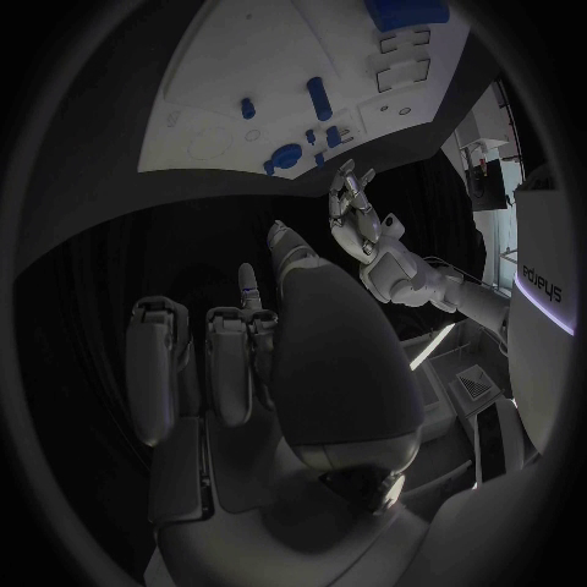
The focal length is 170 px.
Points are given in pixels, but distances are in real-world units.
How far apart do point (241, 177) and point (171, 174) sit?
168 mm

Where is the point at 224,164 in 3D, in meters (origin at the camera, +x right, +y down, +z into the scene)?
(-0.114, -0.183, 0.243)

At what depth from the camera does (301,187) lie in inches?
22.66

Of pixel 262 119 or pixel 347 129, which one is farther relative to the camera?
pixel 347 129

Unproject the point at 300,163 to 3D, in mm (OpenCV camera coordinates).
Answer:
(27, -256, 355)

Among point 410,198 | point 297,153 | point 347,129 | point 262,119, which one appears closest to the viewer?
point 262,119

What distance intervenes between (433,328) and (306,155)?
149.4 cm

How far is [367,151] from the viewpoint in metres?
0.364

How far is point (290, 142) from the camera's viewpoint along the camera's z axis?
0.252 m

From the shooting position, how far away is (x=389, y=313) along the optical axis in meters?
1.139

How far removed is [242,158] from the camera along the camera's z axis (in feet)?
0.819

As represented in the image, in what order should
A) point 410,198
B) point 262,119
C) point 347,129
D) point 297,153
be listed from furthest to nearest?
1. point 410,198
2. point 297,153
3. point 347,129
4. point 262,119

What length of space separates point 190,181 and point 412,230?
135.0cm

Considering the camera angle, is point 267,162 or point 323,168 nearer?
point 267,162

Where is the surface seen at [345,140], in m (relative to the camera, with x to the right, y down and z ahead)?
(0.115, -0.251, 0.268)

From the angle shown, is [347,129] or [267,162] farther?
[267,162]

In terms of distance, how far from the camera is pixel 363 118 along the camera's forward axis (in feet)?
0.659

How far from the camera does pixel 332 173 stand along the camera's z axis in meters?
0.500

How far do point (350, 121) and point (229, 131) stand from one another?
0.198 m

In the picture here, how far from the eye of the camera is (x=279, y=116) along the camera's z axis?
17.4 cm

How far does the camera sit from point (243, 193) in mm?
430

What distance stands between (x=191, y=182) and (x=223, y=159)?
79 millimetres

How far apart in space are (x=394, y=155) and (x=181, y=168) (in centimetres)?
62.1
